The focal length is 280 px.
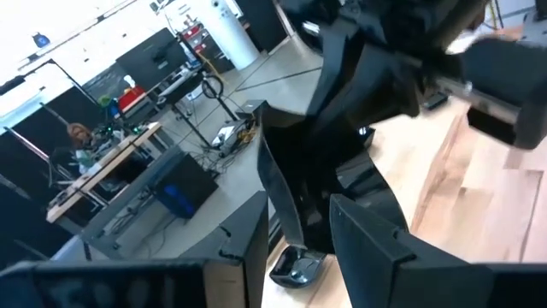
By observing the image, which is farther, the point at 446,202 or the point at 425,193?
the point at 425,193

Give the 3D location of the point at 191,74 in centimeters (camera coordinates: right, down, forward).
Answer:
(-99.5, -96.7, 323.4)

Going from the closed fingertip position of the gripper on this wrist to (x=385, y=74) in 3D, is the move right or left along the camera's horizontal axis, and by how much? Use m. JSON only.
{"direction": "right", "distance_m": 0.053}

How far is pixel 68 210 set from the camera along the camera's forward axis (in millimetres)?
2519

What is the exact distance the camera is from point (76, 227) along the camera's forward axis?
2470mm

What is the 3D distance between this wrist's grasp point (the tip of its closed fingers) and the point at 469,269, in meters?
0.072

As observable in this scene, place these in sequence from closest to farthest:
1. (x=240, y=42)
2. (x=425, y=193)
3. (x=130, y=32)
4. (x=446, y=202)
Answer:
(x=446, y=202), (x=425, y=193), (x=130, y=32), (x=240, y=42)

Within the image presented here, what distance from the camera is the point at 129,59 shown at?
285.2 centimetres

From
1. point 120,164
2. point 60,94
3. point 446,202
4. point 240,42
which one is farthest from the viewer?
point 240,42

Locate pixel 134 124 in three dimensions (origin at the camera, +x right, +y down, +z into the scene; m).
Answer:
(-1.553, -0.353, 3.027)

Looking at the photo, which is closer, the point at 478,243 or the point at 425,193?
the point at 478,243

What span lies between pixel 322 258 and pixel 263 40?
5651 mm

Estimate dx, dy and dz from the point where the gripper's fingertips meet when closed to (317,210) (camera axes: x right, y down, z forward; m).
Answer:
(0.018, 0.018, 0.079)

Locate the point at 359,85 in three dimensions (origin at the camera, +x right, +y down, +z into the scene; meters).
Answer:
(0.051, -0.043, 0.170)

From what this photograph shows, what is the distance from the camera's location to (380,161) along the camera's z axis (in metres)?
0.567

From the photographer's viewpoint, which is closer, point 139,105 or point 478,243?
point 478,243

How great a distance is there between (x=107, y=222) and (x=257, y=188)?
58.60 inches

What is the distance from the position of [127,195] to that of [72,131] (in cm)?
103.8

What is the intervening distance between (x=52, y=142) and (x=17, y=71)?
39.47 inches

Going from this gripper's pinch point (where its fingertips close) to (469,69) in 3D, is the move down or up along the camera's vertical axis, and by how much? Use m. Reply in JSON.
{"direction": "up", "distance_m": 0.060}

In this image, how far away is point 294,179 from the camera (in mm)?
182

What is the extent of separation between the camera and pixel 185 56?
317.0 cm

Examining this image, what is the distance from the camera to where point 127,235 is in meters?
3.220

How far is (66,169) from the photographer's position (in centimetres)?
296.3

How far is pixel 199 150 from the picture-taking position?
3.613m

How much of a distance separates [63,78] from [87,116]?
51.3cm

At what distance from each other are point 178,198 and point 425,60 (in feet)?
8.869
